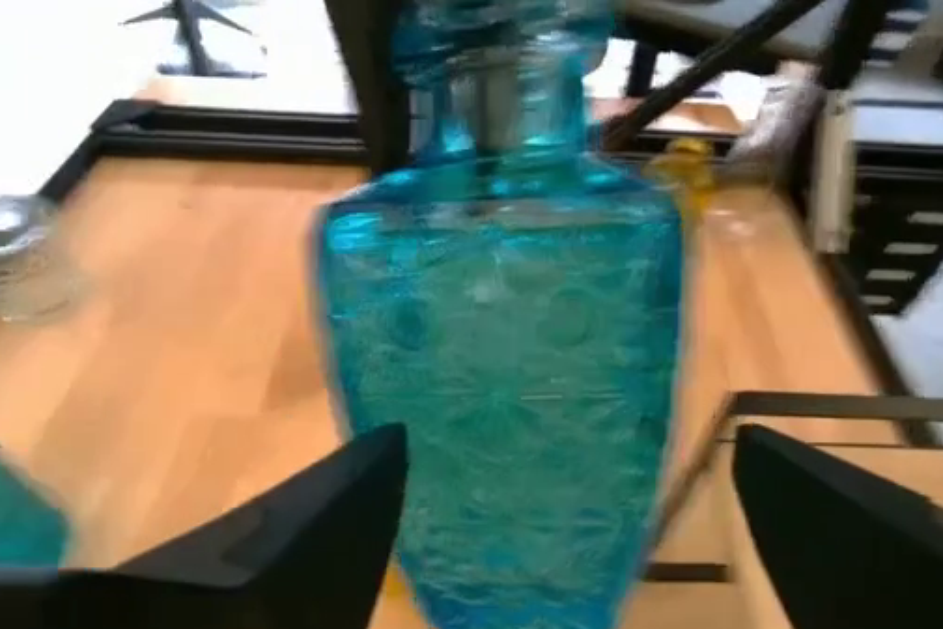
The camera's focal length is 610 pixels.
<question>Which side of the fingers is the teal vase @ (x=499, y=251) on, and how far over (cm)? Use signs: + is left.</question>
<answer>+1.2</answer>
